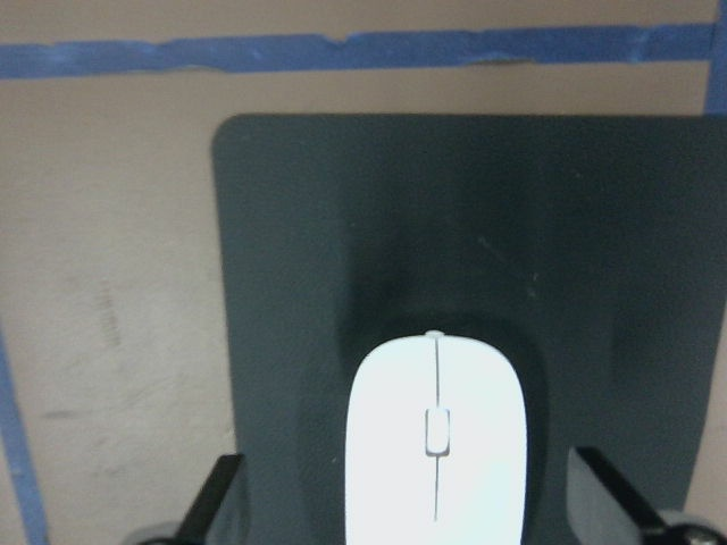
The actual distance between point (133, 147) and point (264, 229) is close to 50 millimetres.
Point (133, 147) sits 175 millimetres from the camera.
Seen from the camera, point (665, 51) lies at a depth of 162 millimetres.
